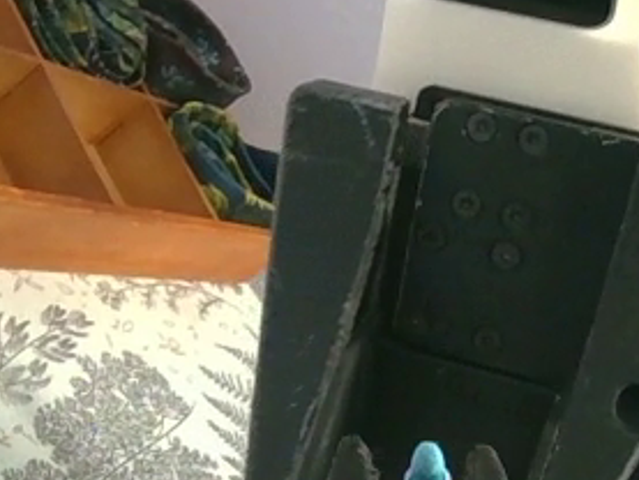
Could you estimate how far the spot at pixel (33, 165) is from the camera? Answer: 50.2 cm
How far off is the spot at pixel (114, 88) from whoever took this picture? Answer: 54.7 cm
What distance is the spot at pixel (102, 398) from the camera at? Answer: 46.7 cm
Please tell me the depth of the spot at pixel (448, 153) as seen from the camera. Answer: 18.8 cm
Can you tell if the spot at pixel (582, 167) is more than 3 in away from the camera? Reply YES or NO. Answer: YES
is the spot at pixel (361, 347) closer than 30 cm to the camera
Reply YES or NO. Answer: YES
